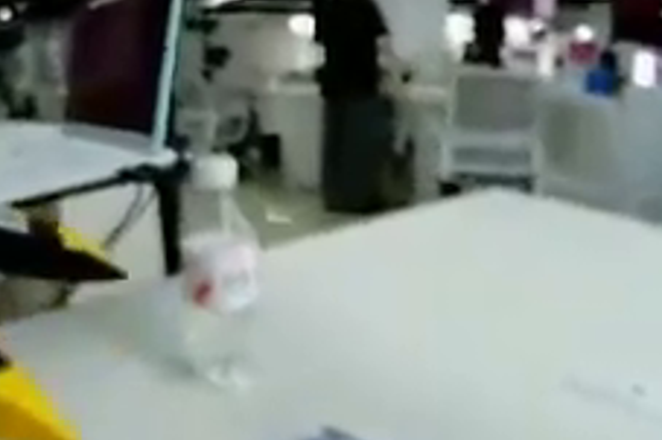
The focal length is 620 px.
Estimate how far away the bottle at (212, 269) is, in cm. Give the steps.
Physical size ≈ 5.7 cm
Endpoints: (185, 269), (258, 269)
Apparent size = 258 - 185 = 73 px
Distance from the camera = focal length * physical size / apparent size = 620 * 5.7 / 73 = 48.4 cm
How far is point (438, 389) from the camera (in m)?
0.473
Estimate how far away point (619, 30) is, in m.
2.757
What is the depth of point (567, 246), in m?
0.792
